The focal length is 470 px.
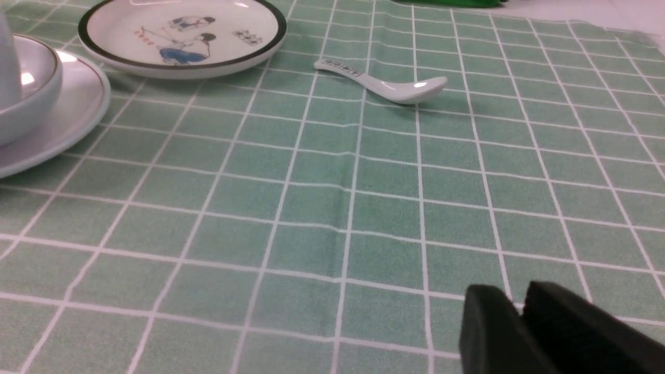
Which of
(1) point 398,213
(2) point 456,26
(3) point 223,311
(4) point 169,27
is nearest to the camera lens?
(3) point 223,311

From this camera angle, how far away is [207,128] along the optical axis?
37.0cm

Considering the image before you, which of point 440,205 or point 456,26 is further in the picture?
point 456,26

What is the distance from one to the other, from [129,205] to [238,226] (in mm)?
72

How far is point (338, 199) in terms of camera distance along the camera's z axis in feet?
1.063

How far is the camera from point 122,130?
36.0 centimetres

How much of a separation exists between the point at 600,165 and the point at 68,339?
0.382m

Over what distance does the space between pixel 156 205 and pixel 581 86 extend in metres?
0.413

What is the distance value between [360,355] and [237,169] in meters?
0.164

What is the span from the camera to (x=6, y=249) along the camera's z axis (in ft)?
0.886

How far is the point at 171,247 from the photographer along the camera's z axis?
0.281 m

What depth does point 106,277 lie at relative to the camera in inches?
10.31

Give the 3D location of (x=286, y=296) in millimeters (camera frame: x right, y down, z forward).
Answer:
(-31, 56, 262)

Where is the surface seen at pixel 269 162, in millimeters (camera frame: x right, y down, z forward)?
(-53, -25, 347)

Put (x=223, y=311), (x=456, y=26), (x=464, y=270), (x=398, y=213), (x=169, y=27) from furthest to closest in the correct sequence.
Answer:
(x=456, y=26)
(x=169, y=27)
(x=398, y=213)
(x=464, y=270)
(x=223, y=311)

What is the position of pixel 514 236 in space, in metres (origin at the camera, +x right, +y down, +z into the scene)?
(0.114, 0.027, 0.312)

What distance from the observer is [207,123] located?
375 millimetres

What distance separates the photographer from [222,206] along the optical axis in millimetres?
310

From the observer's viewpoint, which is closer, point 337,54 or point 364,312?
point 364,312

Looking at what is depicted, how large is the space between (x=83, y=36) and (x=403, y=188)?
0.313 metres

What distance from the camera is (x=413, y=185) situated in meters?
0.341

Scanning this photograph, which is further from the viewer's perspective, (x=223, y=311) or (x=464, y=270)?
(x=464, y=270)

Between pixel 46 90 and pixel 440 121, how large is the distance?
0.293 metres
